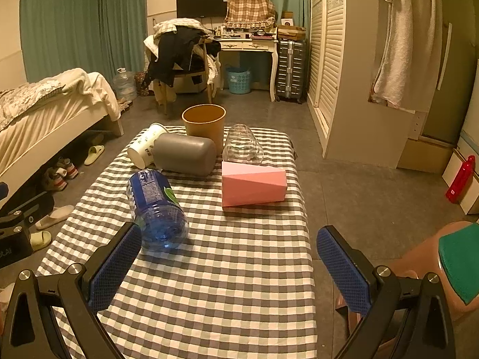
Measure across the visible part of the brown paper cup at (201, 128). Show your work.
Real size ≈ 7.4 cm
Opposite edges: (185, 127), (223, 130)
Size in the image = sqrt((223 - 185)^2 + (130 - 127)^2) = 38 px
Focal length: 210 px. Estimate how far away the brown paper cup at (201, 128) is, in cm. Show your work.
Distance = focal length * real size / size in the image = 210 * 7.4 / 38 = 40.9 cm
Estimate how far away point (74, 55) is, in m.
2.186
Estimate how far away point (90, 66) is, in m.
2.590
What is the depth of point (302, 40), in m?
1.936
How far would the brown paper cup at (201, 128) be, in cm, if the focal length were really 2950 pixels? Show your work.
Distance = focal length * real size / size in the image = 2950 * 7.4 / 38 = 574.5 cm
